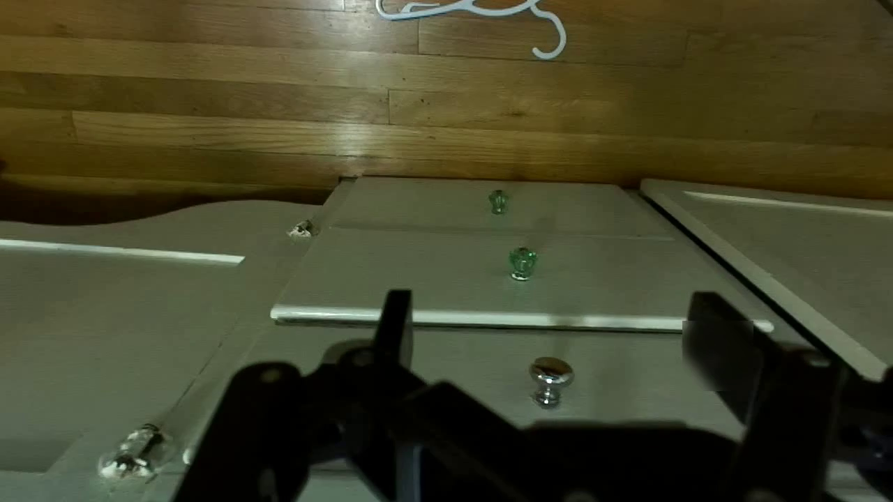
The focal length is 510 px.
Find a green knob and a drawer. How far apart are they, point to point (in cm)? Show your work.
Green knob: at (522, 256), depth ≈ 52.0 cm
Drawer: at (392, 203), depth ≈ 76.0 cm
Difference in the image plane ≈ 17.7 cm
Depth difference = 76.0 - 52.0 = 24.0 cm
Total distance = sqrt(difference in the image plane^2 + depth difference^2) = sqrt(17.7^2 + 24.0^2) = 29.8 cm
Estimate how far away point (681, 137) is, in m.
0.900
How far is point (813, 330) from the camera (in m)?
0.467
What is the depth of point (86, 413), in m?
0.345
